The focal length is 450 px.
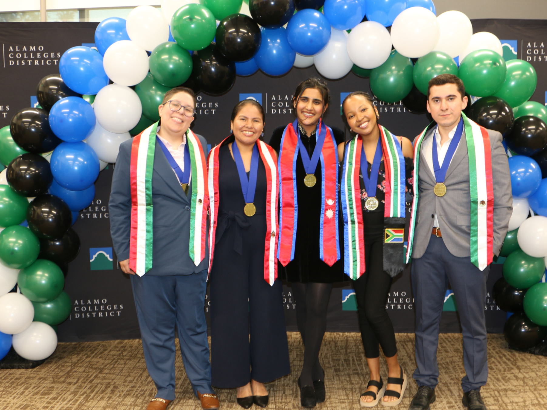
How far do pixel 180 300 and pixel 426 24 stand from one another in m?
2.22

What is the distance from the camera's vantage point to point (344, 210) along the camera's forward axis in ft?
8.22

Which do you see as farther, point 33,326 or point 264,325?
point 33,326

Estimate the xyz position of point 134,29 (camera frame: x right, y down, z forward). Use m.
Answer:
(-0.92, -1.16, 2.99)

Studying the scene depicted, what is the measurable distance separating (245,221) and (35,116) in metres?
1.64

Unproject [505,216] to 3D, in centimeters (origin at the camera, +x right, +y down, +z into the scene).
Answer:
(122, 6, 235)

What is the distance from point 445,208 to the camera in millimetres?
2374

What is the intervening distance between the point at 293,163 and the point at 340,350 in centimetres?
169

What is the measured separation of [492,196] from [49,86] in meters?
2.87

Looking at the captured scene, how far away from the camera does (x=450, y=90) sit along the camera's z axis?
2.36 m

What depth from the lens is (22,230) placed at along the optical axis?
3.06 metres

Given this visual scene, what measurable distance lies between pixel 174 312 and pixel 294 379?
0.95m

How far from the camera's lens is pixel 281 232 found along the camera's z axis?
2.56 metres

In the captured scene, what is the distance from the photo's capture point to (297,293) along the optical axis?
260 cm

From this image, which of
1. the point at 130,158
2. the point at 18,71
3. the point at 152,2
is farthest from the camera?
the point at 152,2

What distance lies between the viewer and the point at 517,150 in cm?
303

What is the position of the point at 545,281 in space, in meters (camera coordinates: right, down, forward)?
(2.03, 0.57, 3.32)

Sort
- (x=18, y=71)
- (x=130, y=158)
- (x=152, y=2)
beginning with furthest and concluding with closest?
(x=152, y=2)
(x=18, y=71)
(x=130, y=158)

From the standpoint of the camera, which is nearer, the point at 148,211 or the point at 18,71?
the point at 148,211

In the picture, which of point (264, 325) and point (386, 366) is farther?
point (386, 366)

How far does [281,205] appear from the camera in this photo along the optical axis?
8.39 ft

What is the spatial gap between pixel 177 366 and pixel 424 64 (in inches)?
105

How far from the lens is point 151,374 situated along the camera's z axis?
8.52 ft
